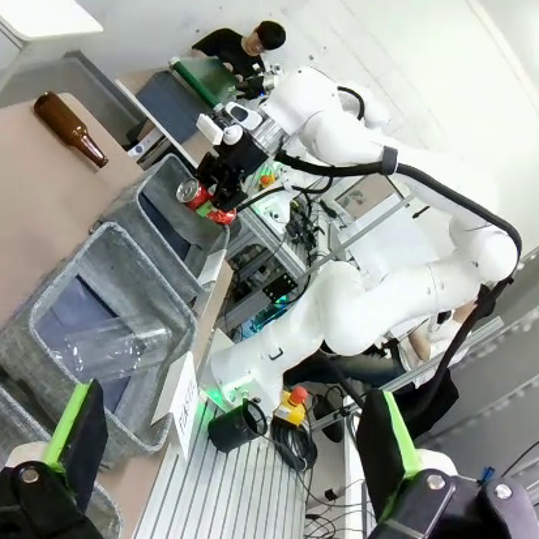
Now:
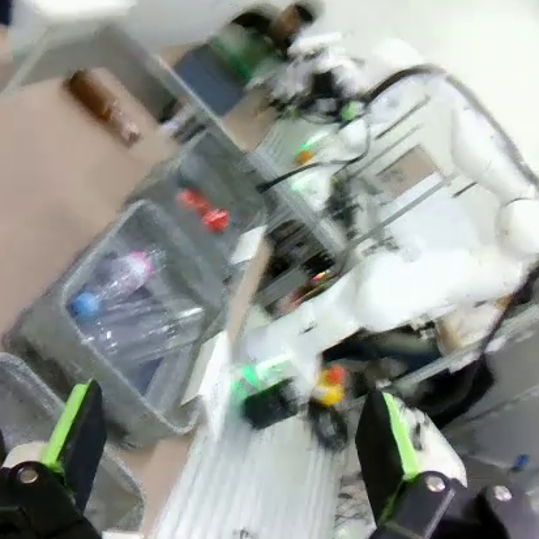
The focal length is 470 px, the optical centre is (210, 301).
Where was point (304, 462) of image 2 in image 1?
[271, 483]
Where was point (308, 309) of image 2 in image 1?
[271, 331]
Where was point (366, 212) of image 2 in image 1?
[326, 234]
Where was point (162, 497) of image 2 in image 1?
[136, 517]
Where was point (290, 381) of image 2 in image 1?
[256, 402]
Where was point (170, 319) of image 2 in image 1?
[137, 339]
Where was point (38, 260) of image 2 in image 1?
[7, 282]
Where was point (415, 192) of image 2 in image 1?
[375, 214]
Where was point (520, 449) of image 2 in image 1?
[485, 462]
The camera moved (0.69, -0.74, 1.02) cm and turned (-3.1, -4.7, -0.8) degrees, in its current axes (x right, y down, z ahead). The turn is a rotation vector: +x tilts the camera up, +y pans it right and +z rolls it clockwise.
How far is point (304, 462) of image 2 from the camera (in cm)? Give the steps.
Match in image 1: (271, 483)
Lens distortion: too large to triangulate
Depth by eye ≈ 100.1 cm
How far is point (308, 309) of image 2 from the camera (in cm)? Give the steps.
Match in image 1: (271, 331)
Lens distortion: small
With the camera's turn undone = (271, 331) rotated by (3.1, 4.7, 0.8) degrees = (310, 307)
Disparity in x = 310 − 308 = 2 px, too small to triangulate
Depth by eye ≈ 97.8 cm
